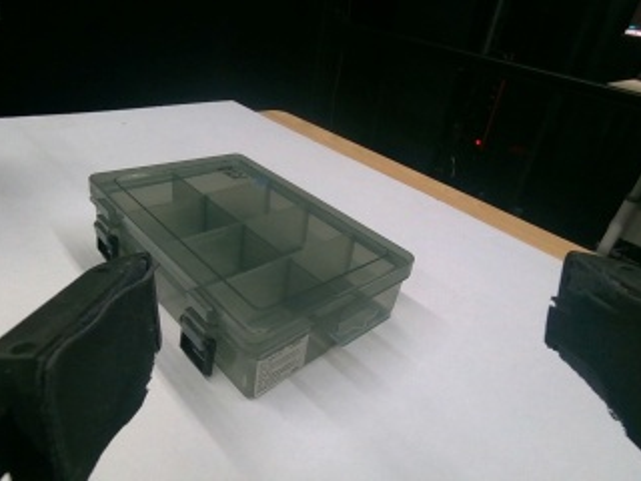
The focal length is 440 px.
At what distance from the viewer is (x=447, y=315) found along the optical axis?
0.31 metres

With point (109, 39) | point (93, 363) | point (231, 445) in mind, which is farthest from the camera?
point (109, 39)

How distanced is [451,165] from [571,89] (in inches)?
34.96

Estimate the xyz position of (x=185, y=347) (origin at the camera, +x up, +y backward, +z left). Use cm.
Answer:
(-5.9, -24.0, 7.5)

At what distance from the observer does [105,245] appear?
0.30 meters

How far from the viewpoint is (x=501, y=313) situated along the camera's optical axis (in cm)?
32.3

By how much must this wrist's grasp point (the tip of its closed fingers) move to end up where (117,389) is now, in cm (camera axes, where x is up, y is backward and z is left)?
(-1.8, 4.1, 4.2)

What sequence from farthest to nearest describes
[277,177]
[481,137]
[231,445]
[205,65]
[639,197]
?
[481,137], [639,197], [205,65], [277,177], [231,445]

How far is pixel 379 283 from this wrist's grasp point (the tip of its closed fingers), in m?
0.15

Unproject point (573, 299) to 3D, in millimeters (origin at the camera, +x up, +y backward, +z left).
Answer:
(-11, -82, -48)

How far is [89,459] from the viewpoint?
0.210 feet

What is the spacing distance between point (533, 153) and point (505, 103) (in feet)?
1.96

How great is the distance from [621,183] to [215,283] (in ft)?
6.45

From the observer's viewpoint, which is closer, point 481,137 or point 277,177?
point 277,177

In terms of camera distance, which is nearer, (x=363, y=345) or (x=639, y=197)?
(x=363, y=345)

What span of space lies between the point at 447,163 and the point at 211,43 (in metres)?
1.19

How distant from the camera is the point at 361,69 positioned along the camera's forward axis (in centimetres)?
156.3

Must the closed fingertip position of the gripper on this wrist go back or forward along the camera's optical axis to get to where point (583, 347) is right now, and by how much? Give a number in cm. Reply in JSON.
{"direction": "back", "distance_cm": 3.3}

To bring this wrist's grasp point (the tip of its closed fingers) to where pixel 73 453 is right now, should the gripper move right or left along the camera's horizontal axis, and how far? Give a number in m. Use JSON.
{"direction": "left", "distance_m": 0.042}

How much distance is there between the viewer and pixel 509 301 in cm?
33.7

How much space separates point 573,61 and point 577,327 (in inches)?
70.56

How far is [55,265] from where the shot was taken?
29.4 cm

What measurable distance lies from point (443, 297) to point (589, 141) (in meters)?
1.77

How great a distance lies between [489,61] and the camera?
117.0 cm

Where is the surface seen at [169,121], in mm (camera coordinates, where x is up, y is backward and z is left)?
(160, -582, 203)

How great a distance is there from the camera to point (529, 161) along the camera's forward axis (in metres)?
1.46

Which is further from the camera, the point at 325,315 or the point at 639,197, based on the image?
the point at 639,197
